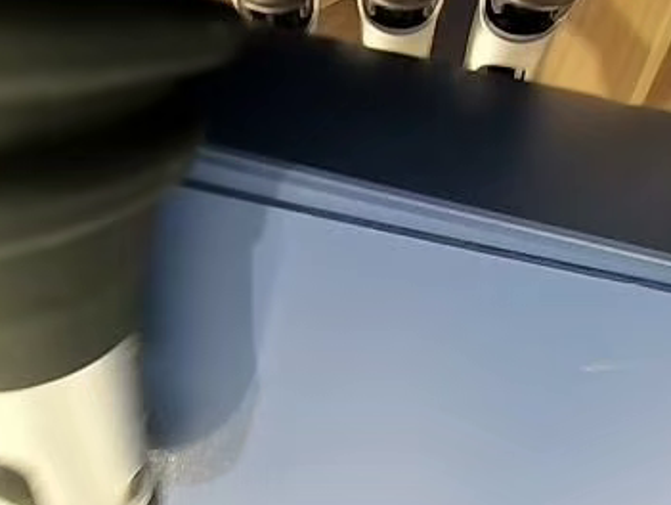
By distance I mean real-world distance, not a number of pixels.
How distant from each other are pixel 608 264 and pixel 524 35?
5.0 centimetres

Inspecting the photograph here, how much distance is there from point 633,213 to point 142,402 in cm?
7.9

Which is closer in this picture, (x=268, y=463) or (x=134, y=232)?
(x=134, y=232)

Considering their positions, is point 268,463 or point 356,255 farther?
point 268,463

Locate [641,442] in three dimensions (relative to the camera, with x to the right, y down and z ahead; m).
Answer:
(0.053, 0.033, 0.110)

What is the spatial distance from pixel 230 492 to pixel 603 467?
69mm

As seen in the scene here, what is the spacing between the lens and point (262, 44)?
3.63 inches

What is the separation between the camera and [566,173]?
3.72 inches

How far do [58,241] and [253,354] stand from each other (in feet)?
0.137

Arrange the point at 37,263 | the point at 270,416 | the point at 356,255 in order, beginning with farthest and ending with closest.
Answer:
the point at 270,416
the point at 356,255
the point at 37,263

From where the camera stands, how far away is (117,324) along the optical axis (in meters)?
0.073

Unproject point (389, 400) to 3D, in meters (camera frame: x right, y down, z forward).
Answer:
(0.009, 0.025, 0.102)

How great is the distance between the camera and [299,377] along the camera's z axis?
97 millimetres

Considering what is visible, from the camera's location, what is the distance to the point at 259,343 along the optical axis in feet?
0.301

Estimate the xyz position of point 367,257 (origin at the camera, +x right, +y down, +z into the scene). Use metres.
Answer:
(0.004, 0.001, 0.082)

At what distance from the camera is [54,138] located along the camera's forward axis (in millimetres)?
53

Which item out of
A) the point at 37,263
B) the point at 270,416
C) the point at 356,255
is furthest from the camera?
the point at 270,416

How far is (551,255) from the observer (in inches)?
3.34

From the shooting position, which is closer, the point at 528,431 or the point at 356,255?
the point at 356,255

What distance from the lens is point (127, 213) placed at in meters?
0.062

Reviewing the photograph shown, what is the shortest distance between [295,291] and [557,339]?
4.1cm

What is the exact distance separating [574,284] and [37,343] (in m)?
0.071

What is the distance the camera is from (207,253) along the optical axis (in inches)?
3.22
